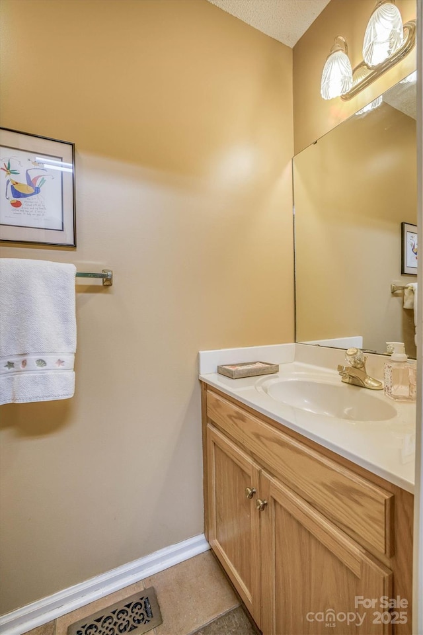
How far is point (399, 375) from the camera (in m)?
0.896
